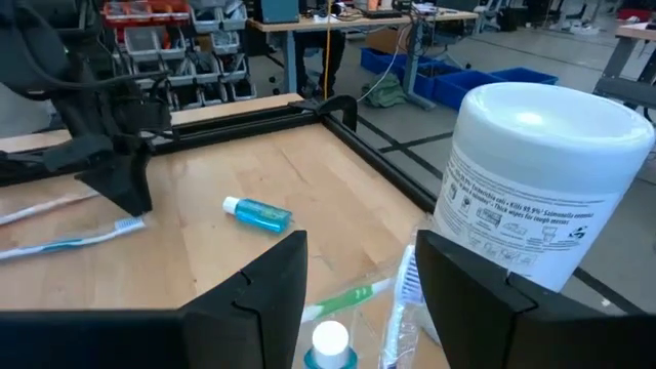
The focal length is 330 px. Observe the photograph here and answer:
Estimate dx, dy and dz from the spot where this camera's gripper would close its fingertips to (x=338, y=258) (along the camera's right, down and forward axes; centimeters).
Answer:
(0.0, 6.4, 27.5)

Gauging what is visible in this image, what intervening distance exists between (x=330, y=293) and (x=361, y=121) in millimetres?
2455

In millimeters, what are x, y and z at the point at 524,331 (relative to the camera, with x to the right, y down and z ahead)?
(33, 25, 56)

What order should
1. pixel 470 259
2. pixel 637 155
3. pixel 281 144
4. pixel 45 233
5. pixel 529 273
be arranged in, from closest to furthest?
pixel 470 259 < pixel 637 155 < pixel 529 273 < pixel 45 233 < pixel 281 144

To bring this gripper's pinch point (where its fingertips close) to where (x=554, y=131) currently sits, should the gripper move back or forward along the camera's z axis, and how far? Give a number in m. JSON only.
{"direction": "forward", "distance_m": 0.069}

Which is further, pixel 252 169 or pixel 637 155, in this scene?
pixel 252 169

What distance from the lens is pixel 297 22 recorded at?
2076 millimetres

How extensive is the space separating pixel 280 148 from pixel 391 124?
217.8 cm

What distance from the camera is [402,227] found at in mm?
432

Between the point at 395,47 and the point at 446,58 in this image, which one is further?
the point at 446,58

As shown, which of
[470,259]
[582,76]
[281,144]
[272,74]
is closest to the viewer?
[470,259]

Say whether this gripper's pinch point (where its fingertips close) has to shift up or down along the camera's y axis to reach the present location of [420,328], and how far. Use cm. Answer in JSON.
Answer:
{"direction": "down", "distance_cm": 11.5}

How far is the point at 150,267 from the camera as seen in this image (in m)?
0.366

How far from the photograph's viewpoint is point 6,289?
33.8cm

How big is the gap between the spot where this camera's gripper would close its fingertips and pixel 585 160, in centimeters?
14.1

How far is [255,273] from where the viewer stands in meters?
0.074

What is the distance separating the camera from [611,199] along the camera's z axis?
0.186 metres

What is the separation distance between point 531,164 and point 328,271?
24.3 centimetres

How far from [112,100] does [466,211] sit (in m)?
0.400

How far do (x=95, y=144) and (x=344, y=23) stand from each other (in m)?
2.097

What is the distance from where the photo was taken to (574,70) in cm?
369.3

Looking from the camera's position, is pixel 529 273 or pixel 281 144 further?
pixel 281 144

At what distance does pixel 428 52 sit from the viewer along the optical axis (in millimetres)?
3763

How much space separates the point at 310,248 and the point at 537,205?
258 millimetres

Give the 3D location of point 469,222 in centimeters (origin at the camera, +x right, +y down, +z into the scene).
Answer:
(9.3, 2.4, 22.1)

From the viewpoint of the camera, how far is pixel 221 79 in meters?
2.038

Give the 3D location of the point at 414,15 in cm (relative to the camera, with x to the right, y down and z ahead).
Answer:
(62.7, -126.0, 243.5)
